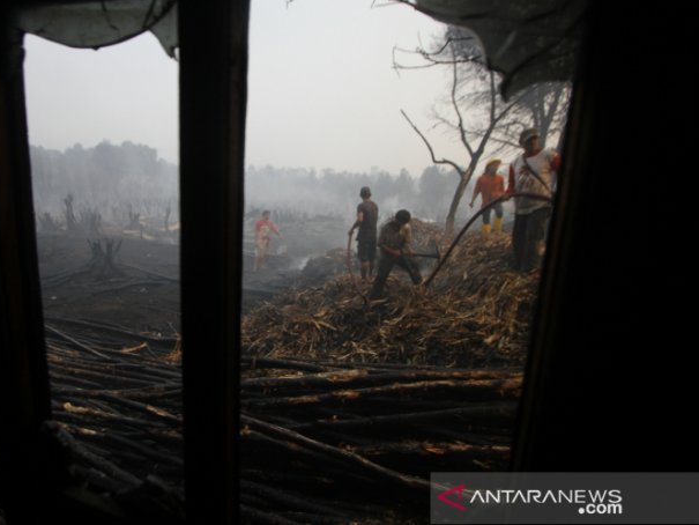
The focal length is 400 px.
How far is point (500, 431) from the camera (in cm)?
315.5
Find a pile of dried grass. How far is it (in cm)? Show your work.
Position in the image: (408, 316)
Edges: (242, 337), (533, 300)
Span in the image = sqrt((533 - 242)^2 + (337 - 300)^2) = 293 px
True span ≈ 358.7 cm
Depth = focal length * true span / span in the image = 400 * 358.7 / 293 = 489.7 cm
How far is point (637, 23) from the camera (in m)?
1.124
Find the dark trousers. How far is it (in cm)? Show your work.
Position in the image: (528, 238)
Edges: (520, 270), (537, 208)
Span in the image = sqrt((537 - 520)^2 + (270 - 208)^2) = 64 px
True span ≈ 74.4 cm
Depth = focal length * true span / span in the image = 400 * 74.4 / 64 = 465.0 cm
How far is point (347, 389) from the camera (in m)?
3.436
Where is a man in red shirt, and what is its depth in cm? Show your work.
Position in the image: (528, 208)
Edges: (525, 270), (536, 128)
Span in the image = sqrt((536 - 525)^2 + (270 - 128)^2) = 142 px
True span ≈ 161.5 cm
Depth = focal length * true span / span in the image = 400 * 161.5 / 142 = 454.9 cm
